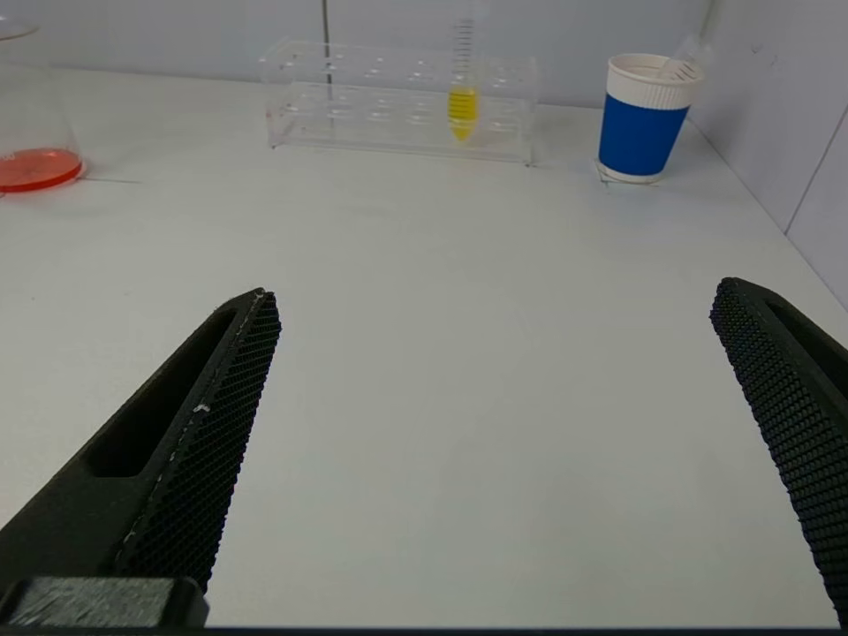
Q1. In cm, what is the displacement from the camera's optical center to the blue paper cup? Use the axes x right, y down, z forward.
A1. (15.6, -17.8, 45.3)

